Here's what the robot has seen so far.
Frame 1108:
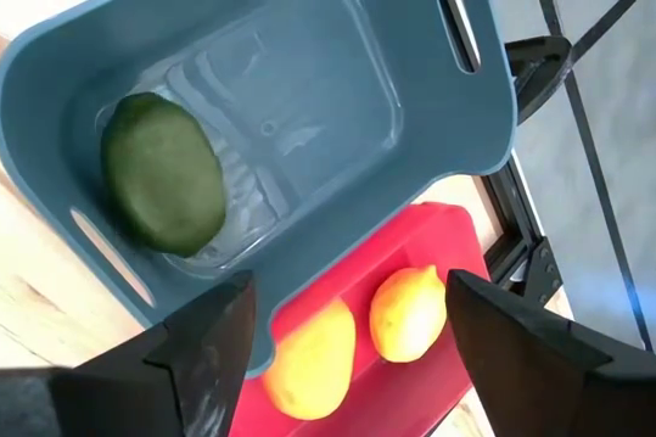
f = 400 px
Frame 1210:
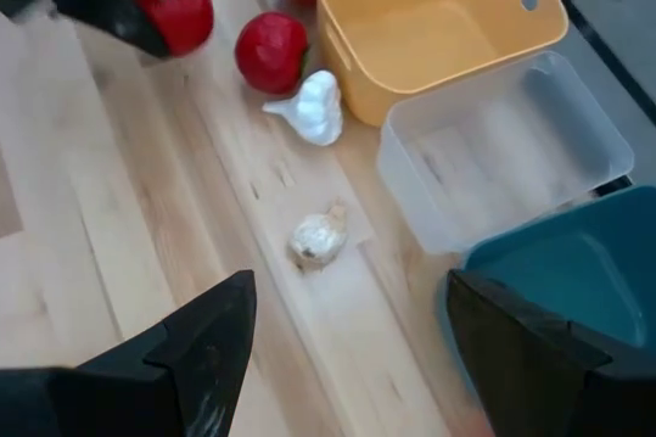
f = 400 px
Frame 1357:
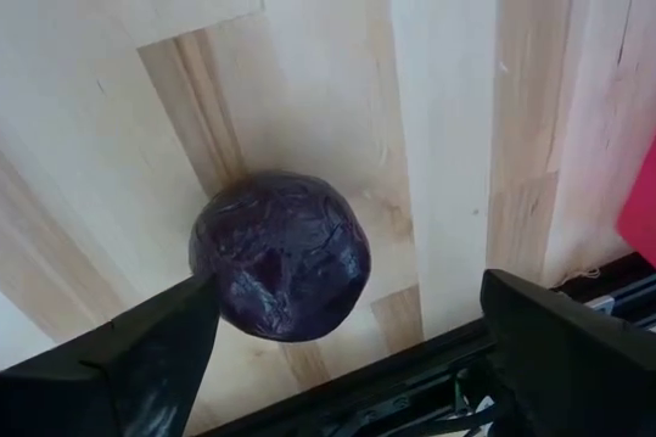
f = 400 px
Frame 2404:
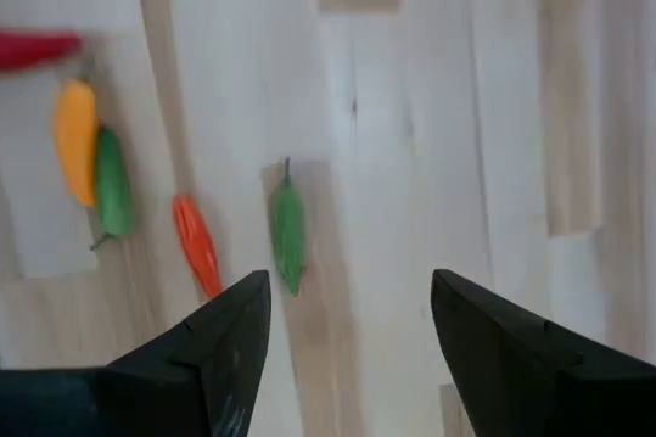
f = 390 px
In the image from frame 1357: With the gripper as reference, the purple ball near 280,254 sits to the left.
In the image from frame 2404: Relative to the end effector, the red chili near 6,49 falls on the left.
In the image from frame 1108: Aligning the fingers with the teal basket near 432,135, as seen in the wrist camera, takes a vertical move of 1.9 cm up.
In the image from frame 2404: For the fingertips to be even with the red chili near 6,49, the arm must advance 8.6 cm.
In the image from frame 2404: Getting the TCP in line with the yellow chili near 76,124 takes 11.8 cm left and 3.6 cm up.
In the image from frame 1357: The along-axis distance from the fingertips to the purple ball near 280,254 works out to 1.9 cm.
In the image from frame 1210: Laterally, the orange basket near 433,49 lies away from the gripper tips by 11.1 cm right.
